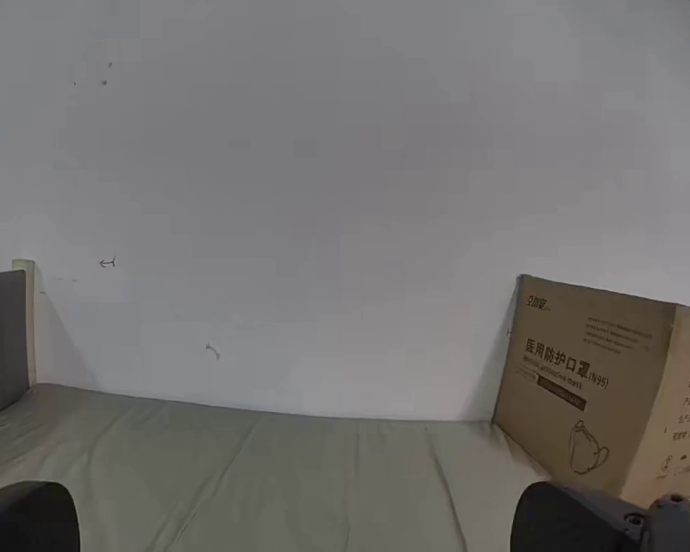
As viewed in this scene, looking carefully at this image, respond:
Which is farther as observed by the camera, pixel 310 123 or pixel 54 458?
pixel 310 123

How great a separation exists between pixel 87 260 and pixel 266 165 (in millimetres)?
590

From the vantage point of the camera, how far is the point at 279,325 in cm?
108.3

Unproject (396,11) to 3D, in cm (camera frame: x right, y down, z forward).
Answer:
(18.8, -84.4, 107.0)

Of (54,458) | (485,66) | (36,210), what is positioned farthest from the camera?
(485,66)

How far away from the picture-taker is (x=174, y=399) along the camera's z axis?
3.414 feet

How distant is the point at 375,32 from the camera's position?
1065 millimetres

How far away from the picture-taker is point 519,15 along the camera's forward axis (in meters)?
1.139

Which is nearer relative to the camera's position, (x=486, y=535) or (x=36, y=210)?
(x=486, y=535)

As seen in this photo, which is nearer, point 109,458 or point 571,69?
point 109,458

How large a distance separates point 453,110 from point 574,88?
0.545 m

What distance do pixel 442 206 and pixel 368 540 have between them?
35.75 inches

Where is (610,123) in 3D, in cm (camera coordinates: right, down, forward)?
(103.3, -59.5, 122.7)

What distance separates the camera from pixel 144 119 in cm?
96.5

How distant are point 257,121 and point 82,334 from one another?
81.5 cm

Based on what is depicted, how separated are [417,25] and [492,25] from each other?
29.1cm

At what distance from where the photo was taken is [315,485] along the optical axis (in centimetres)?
73.5

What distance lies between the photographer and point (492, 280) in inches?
47.03

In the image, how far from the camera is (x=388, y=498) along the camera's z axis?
716 mm

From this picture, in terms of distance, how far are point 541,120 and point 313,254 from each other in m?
0.905

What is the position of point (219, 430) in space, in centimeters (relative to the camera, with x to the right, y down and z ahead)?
(-31.4, 39.6, 90.7)

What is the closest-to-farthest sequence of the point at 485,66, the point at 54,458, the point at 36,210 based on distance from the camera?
the point at 54,458 < the point at 36,210 < the point at 485,66

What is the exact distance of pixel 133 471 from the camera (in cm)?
64.0
